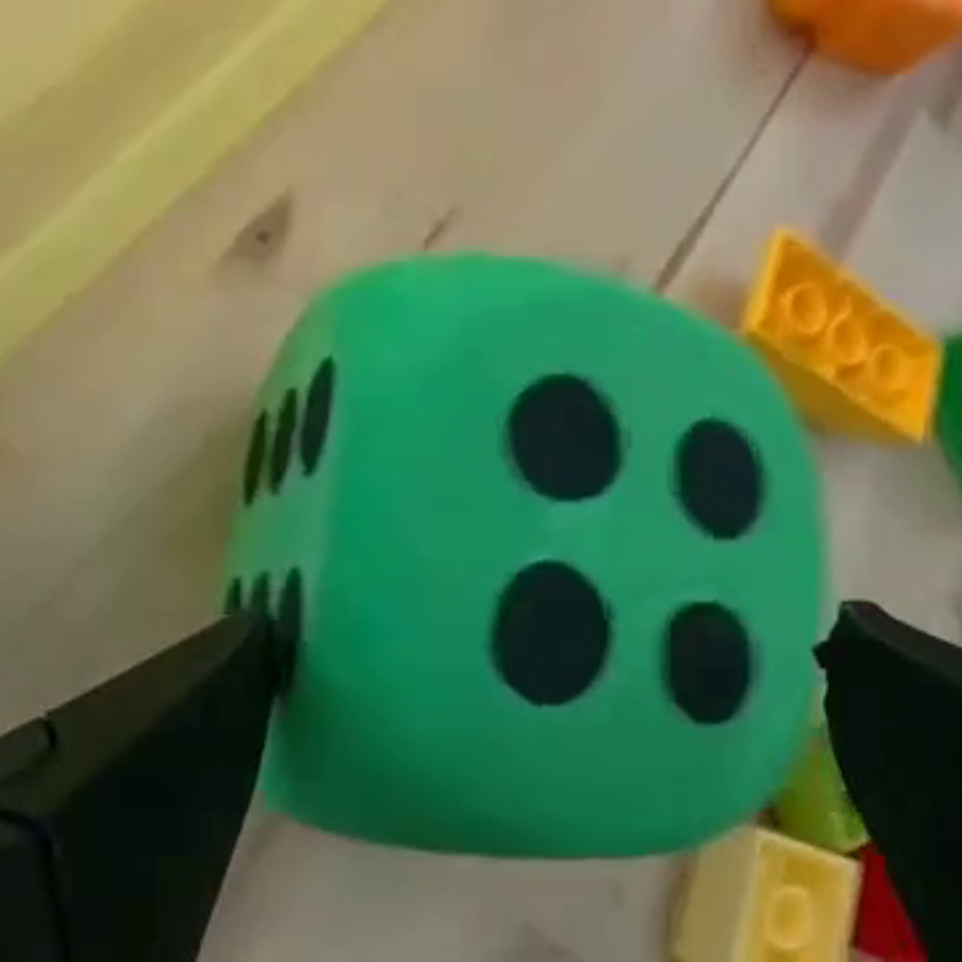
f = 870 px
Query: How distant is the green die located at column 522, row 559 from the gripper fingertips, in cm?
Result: 1.2 centimeters.
